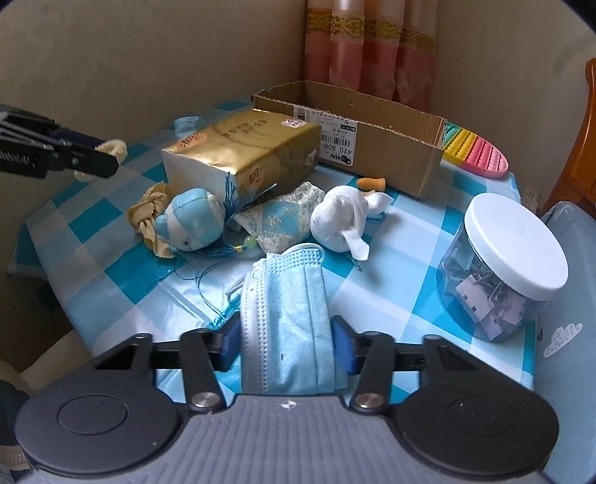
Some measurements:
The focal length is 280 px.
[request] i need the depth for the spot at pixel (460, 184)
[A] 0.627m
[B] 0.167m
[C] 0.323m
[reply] C
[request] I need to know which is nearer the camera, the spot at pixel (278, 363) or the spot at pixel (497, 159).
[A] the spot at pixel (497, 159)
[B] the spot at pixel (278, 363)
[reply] B
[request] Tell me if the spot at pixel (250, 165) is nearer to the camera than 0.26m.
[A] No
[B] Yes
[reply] B
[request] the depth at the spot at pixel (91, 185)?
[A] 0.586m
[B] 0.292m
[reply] B
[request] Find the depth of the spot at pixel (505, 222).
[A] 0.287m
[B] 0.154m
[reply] B
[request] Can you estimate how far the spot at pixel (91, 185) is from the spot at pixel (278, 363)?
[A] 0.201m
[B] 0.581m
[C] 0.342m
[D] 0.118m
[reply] C
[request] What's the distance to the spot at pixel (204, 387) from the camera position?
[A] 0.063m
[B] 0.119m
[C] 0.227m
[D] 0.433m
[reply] A
